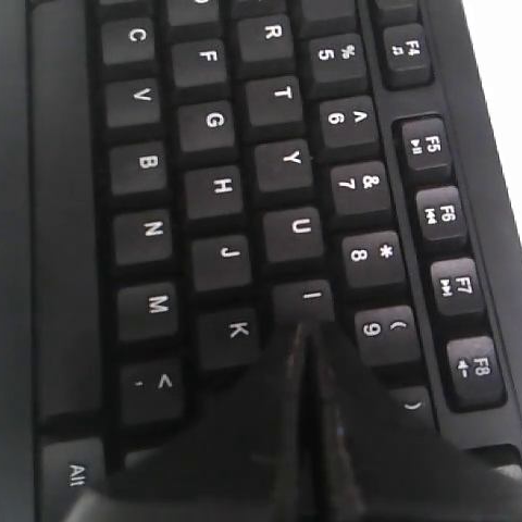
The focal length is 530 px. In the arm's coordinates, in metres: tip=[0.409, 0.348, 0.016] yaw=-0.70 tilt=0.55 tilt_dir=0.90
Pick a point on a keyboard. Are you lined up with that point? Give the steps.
Keyboard: at (204, 196)
Spot straight below the gripper: (308, 388)
Offset right in the image: about -0.027 m
Offset up in the image: about 0.046 m
Image right, in the arm's axes = (cos(yaw), sin(yaw)) = (cos(-0.70), sin(-0.70)) = (0.765, -0.644)
Image up, in the arm's axes = (-sin(yaw), cos(yaw)) = (0.644, 0.765)
Move = offset right * image right + offset up * image up = -0.027 * (0.765, -0.644) + 0.046 * (0.644, 0.765) = (0.009, 0.053) m
New position = tip + move = (0.409, 0.348) + (0.009, 0.053) = (0.418, 0.401) m
Distance to move = sqrt(0.009^2 + 0.053^2) = 0.054 m
Lined up (within 0.02 m)? 0.054 >= 0.02, so no
